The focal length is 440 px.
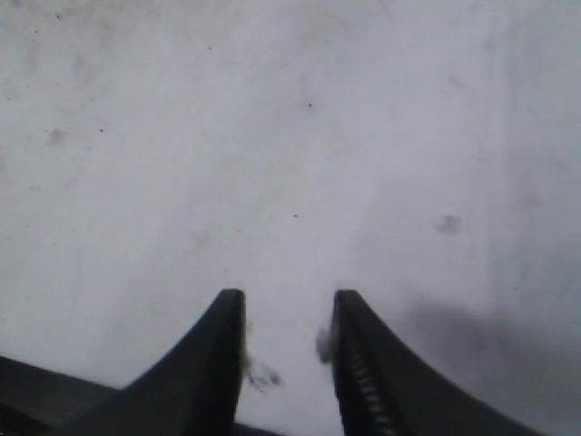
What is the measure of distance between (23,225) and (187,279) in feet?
0.349

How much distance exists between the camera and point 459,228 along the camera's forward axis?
14.4 cm

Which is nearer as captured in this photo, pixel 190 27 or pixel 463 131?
pixel 463 131

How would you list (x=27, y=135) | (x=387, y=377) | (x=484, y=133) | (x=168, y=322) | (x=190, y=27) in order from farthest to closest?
(x=27, y=135), (x=190, y=27), (x=168, y=322), (x=484, y=133), (x=387, y=377)

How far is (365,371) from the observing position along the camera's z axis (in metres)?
0.082

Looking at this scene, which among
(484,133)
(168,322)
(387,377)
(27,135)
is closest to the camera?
(387,377)

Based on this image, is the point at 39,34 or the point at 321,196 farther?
the point at 39,34

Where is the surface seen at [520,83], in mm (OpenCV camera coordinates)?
(75, -38, 146)

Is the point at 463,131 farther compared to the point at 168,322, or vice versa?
the point at 168,322

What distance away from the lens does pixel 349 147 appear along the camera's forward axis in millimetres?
166

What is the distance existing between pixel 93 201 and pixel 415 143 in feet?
0.493

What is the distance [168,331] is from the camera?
0.181 meters

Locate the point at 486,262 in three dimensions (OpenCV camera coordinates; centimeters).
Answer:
(6.0, 2.0, 13.9)

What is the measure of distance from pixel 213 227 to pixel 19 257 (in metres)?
0.114

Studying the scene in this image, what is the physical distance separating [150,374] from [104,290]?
5.35 inches

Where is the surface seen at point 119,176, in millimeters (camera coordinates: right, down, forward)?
(-81, -10, 209)

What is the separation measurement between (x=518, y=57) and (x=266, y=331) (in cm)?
12.8

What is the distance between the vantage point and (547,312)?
12.9cm

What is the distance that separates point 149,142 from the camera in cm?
20.6

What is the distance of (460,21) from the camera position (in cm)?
15.9

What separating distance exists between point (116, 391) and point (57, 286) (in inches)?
2.33

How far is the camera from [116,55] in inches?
8.93

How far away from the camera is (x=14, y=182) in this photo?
0.238 metres
